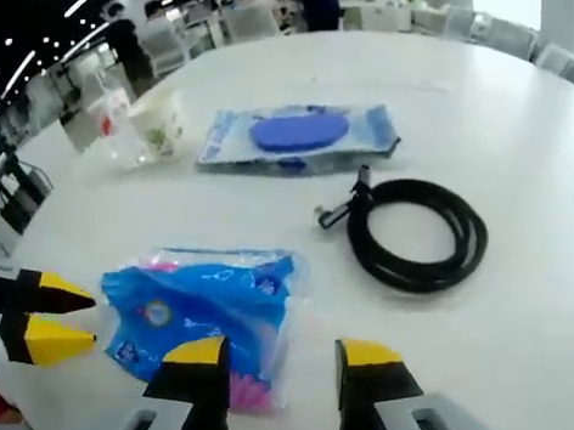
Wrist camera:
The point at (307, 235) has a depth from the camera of 7.5in.
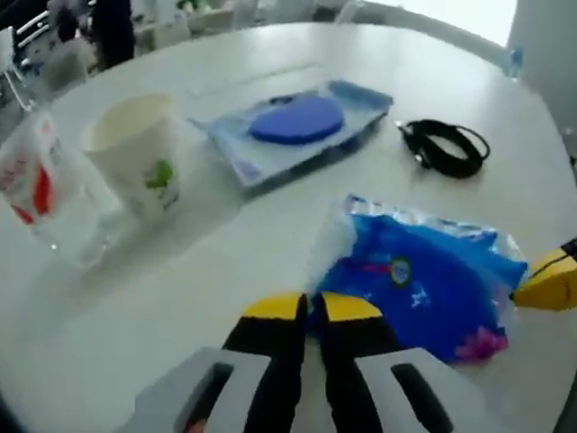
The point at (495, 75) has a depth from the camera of 25.7in.
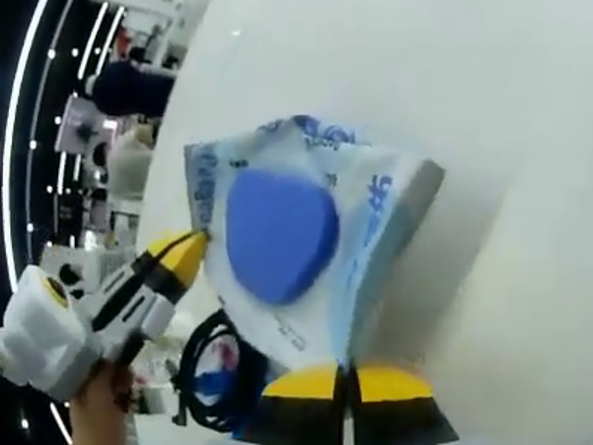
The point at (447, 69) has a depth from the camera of 4.8in.
